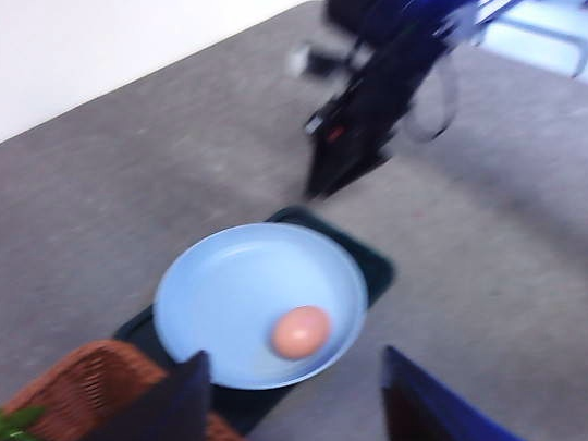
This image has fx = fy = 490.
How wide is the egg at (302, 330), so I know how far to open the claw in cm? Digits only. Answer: 5.9
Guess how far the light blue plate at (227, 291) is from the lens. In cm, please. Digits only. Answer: 52.5
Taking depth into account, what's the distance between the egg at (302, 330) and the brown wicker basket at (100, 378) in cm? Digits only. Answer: 17.5
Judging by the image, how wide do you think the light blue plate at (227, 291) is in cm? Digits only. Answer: 20.7
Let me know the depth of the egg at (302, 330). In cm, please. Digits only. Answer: 45.6
